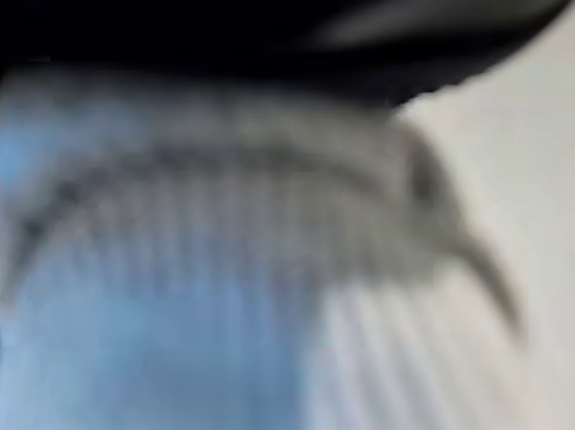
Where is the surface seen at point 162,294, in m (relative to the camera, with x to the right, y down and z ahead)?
(-0.015, 0.009, 0.051)

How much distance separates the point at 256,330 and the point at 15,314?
0.098ft

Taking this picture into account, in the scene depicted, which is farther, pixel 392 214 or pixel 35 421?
pixel 392 214

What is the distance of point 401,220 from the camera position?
65 millimetres

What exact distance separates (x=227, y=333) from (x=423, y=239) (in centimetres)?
3.2

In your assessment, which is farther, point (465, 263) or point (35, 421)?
point (465, 263)

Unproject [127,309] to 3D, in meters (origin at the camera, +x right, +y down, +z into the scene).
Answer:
(-0.018, 0.011, 0.050)

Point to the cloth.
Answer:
(214,365)

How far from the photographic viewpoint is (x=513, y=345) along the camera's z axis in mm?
91

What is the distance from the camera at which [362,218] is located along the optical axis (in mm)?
62

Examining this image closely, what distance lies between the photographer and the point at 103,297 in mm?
50

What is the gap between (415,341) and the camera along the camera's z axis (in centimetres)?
5.7

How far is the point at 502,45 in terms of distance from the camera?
0.068 m

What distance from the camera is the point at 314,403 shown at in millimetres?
48

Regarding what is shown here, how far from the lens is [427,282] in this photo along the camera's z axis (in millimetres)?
62
